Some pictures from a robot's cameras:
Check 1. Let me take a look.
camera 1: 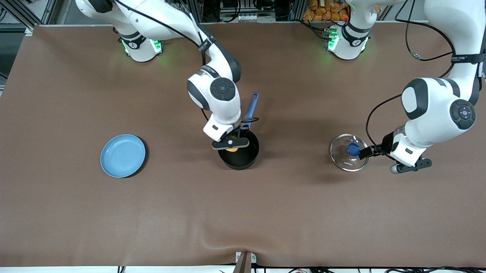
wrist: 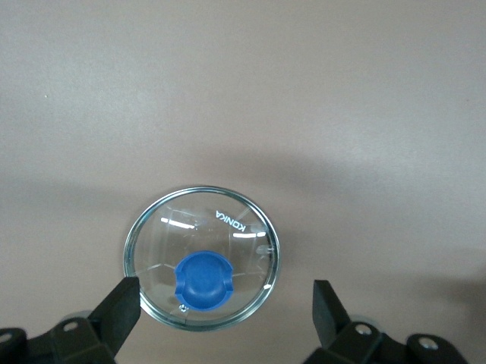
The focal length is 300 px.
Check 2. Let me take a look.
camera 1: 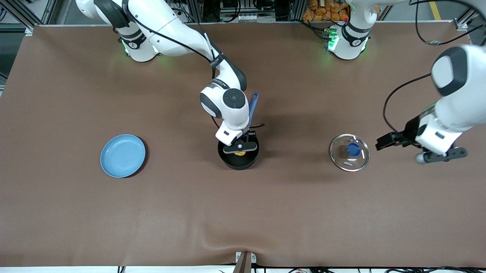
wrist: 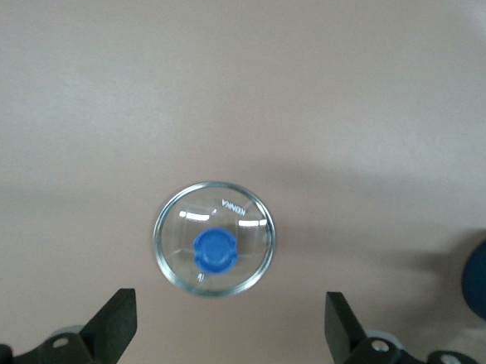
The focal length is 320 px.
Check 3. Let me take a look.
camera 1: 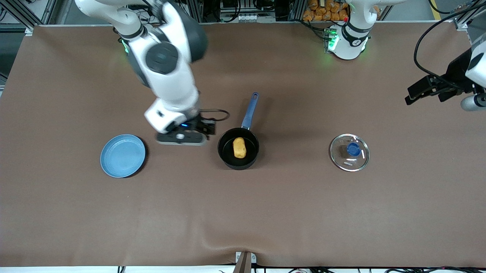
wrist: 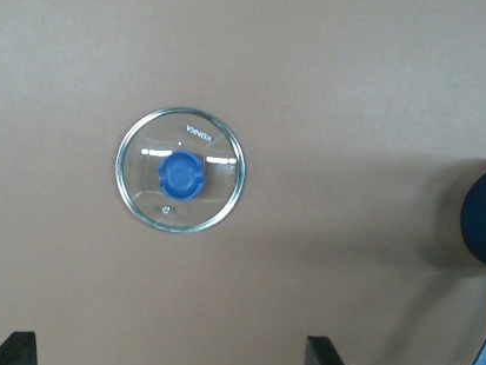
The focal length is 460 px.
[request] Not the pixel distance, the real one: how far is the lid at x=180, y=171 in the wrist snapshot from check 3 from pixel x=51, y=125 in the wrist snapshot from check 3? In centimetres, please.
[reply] 18.8
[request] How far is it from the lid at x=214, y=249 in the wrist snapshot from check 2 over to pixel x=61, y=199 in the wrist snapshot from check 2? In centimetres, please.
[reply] 22.5
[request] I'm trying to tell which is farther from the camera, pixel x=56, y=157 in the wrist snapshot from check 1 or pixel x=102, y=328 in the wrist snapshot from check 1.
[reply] pixel x=56, y=157 in the wrist snapshot from check 1
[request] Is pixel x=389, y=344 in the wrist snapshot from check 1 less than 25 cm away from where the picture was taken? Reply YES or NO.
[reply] YES.
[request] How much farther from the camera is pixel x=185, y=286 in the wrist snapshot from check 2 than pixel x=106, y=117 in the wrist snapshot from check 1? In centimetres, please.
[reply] 17.5
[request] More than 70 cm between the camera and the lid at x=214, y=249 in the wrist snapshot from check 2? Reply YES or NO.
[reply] NO.
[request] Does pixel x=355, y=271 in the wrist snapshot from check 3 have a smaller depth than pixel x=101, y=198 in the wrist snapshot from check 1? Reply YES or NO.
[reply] NO.
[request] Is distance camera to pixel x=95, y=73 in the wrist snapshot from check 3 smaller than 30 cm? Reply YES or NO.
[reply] NO.
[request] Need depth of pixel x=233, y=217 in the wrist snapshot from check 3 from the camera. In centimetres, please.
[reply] 63.9
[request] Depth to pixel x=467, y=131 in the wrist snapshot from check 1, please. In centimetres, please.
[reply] 35.4
